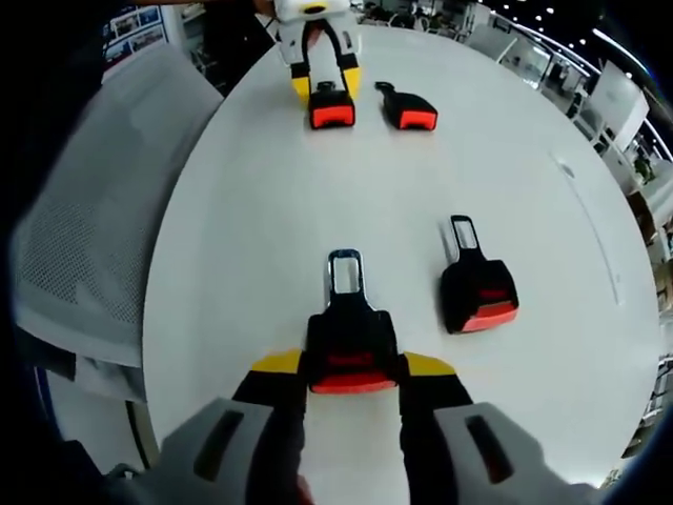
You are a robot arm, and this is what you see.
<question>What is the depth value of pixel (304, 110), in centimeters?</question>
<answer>24.7 centimeters.</answer>
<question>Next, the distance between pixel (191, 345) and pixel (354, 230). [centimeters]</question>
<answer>15.7 centimeters.</answer>
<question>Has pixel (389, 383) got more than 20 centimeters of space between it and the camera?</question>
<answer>No.</answer>
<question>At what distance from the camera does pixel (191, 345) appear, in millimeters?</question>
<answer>131 millimeters.</answer>
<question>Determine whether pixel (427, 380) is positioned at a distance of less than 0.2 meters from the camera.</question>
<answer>Yes.</answer>
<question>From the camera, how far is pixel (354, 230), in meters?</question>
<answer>0.169 meters.</answer>
